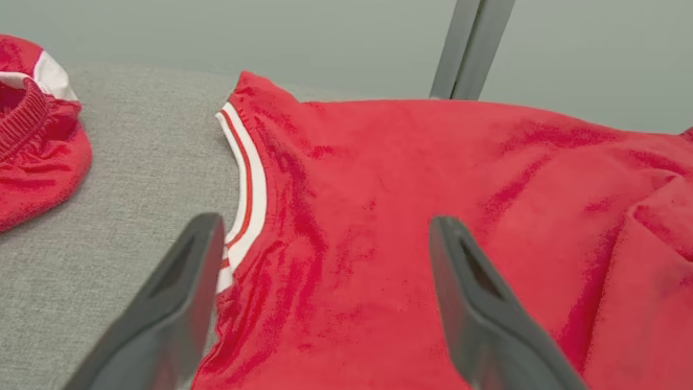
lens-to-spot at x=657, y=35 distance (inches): 29
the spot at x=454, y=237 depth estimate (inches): 4
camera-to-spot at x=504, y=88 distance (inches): 31
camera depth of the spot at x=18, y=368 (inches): 8
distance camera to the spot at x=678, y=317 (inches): 10
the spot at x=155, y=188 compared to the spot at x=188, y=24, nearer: spot at x=155, y=188
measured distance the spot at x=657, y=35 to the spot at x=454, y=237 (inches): 31
